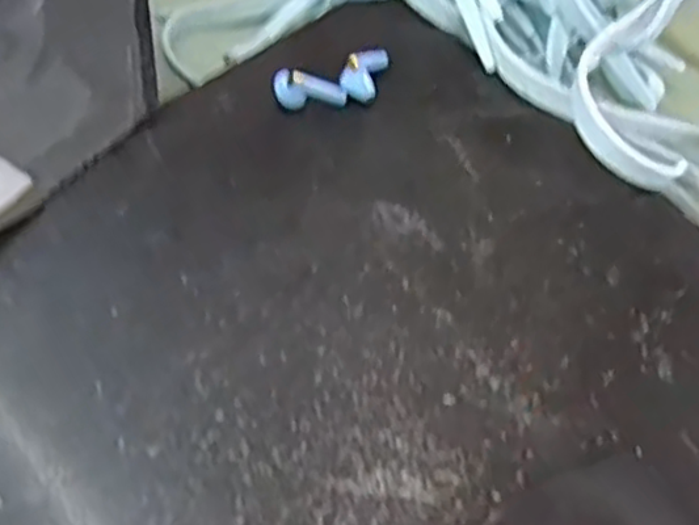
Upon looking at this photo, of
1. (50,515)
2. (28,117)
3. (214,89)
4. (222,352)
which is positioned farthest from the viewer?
(214,89)

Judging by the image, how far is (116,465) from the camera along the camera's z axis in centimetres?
27.9

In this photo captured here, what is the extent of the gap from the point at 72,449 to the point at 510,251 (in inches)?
7.37

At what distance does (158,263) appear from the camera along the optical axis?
12.67 inches

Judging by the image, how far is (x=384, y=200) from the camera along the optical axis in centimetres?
35.0

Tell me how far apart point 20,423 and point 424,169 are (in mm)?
194

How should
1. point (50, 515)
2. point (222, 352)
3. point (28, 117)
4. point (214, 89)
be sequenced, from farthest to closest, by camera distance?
point (214, 89) > point (28, 117) > point (222, 352) > point (50, 515)

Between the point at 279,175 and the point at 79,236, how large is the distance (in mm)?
87

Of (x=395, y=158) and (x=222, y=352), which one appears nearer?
(x=222, y=352)

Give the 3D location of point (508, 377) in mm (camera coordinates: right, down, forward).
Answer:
(60, 43, 311)

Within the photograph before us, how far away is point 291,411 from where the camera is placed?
295mm

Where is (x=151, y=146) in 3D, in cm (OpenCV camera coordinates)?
(-8.6, -5.1, 35.3)

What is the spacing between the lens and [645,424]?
1.000 feet

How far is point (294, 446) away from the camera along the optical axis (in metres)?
0.287

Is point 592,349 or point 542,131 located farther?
point 542,131

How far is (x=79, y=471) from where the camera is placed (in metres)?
0.276

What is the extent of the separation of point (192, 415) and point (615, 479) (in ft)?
0.495

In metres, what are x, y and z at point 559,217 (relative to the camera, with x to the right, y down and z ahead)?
(0.090, -0.019, 0.353)

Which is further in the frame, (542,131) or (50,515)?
(542,131)

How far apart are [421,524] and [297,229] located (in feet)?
0.417

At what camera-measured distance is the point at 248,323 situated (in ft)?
1.026

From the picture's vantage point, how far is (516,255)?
341 millimetres

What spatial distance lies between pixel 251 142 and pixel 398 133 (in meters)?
0.067
